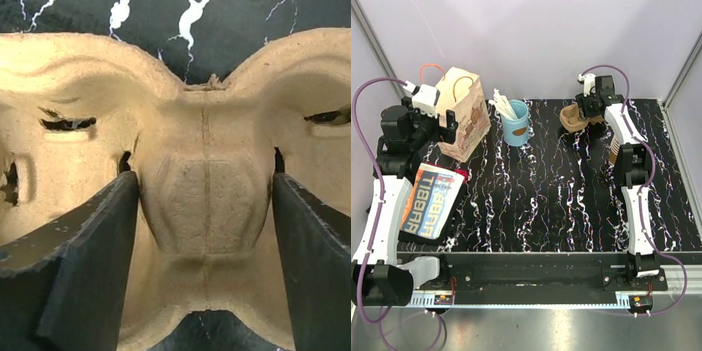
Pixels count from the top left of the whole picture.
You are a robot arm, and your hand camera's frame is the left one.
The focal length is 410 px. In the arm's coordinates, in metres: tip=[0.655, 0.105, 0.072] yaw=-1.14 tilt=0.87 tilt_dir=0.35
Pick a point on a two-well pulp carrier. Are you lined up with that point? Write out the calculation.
Two-well pulp carrier: pixel (205, 109)
Going straight down, the gripper lands at: (204, 181)
Gap right in the image ≈ -0.002 m
Gap up in the image ≈ 0.025 m
Image right, in the arm's axes = (cos(yaw), sin(yaw)) = (cos(-1.14), sin(-1.14)) = (0.418, -0.909)
Image up, in the arm's axes = (-sin(yaw), cos(yaw)) = (0.909, 0.418)
Move = gap right × image right + gap up × image up = -0.002 × (0.418, -0.909) + 0.025 × (0.909, 0.418) = (0.022, 0.012) m
Target = tip + move = (0.655, 0.105) + (0.022, 0.012) = (0.677, 0.117) m
Length of the move = √(0.022² + 0.012²) = 0.025 m
Lined up (within 0.02 m)? 0.025 ≥ 0.02, so no
